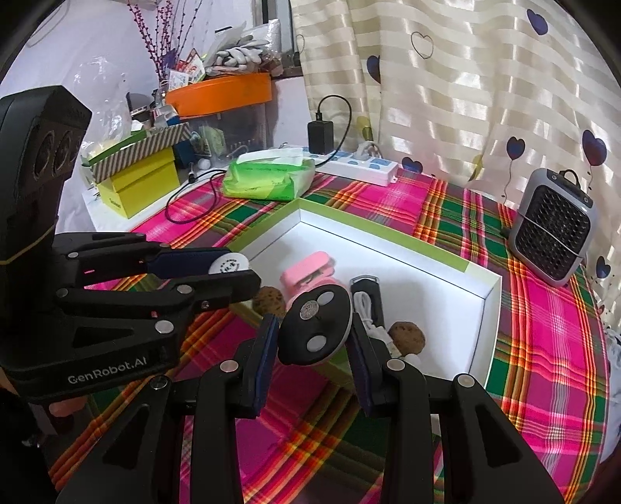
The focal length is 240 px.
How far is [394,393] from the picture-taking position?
68 mm

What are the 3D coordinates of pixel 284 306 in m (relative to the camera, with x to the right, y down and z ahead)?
(-0.020, 0.037, 0.187)

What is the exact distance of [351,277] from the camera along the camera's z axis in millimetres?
228

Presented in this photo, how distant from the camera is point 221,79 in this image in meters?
0.35

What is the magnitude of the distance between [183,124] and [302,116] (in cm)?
28.5

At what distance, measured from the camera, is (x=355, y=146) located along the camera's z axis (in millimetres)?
469

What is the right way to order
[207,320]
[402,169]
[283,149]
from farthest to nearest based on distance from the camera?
[402,169] > [283,149] > [207,320]

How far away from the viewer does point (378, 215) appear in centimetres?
31.3

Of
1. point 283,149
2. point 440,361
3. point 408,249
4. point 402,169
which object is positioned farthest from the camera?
point 402,169

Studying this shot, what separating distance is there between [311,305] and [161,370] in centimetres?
7.6

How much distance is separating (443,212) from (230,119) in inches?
18.69

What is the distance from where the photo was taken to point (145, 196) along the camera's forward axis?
38.2 centimetres

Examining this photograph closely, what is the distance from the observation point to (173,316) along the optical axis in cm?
8.4

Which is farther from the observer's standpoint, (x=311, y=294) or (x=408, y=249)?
(x=408, y=249)

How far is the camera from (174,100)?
1.380ft

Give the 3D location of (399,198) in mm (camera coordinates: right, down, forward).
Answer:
(142, -97, 351)

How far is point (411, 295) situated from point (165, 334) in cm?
20.0

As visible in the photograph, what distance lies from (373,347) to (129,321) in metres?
0.10

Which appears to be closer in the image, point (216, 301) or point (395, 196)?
point (216, 301)

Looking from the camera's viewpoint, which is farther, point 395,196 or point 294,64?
point 294,64

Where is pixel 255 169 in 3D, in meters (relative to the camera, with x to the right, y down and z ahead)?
(-0.087, -0.145, 0.357)

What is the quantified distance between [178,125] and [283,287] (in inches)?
15.92

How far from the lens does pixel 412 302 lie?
20.1 centimetres
